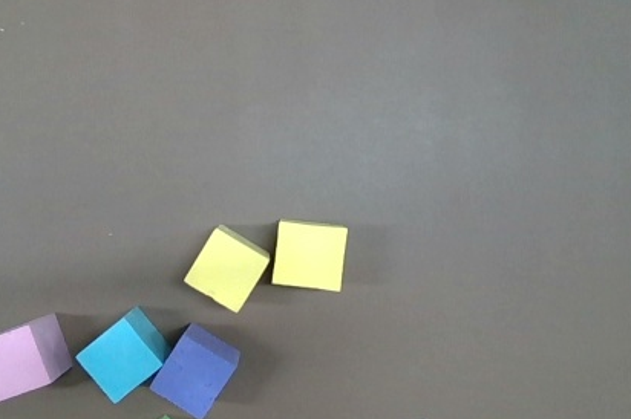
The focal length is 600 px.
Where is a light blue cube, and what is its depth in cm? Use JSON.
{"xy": [130, 350], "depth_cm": 55.5}
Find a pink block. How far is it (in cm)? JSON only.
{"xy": [25, 358], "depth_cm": 55.1}
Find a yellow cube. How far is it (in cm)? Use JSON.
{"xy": [225, 272], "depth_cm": 55.0}
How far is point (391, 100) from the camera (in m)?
0.60
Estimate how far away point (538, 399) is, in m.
0.61
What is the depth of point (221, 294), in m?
0.55
